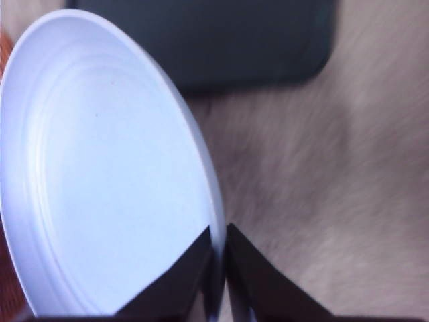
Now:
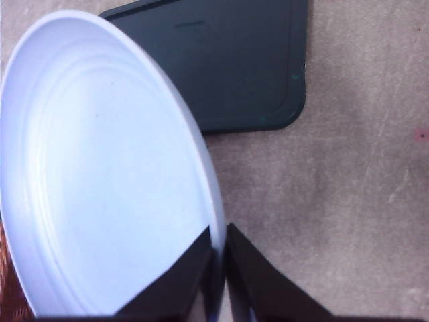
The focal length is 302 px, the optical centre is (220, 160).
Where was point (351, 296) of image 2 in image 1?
[374, 286]
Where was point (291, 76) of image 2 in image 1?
[316, 19]
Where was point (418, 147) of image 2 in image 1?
out of view
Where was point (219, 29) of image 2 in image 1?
out of view
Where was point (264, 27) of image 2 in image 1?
out of view
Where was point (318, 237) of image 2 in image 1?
[338, 217]
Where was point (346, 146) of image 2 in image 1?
[380, 110]
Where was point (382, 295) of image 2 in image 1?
[410, 286]
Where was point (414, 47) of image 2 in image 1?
out of view
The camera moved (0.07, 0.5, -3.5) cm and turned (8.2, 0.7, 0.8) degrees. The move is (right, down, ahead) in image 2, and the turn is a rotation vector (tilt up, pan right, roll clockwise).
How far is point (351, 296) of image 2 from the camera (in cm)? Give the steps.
Match in image 1: (374, 286)
Lens distortion: small
Without the rotation = (374, 286) rotated by (-8.2, -0.7, -0.8) degrees = (383, 337)
Parallax in y = 337 - 296 = 41 px
Pixels from centre = 337 - 160 = 177 px
Depth = (focal length * move down - pixels from centre * move ahead) / parallax = (302 * 0.5 - 177 * (-3.5)) / 41 = (151 - (-619.5)) / 41 = 770.5 / 41 = 18.8 cm
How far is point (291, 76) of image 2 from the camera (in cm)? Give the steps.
Match in image 1: (316, 19)
Lens distortion: small
Without the rotation = (316, 19) rotated by (-8.2, -0.7, -0.8) degrees = (305, 68)
Parallax in x = 305 - 291 = 14 px
Pixels from centre = 305 - 220 = 85 px
Depth = (focal length * move right - pixels from centre * move ahead) / parallax = (302 * 0.07 - 85 * (-3.5)) / 14 = (21.14 - (-297.5)) / 14 = 318.64 / 14 = 22.8 cm
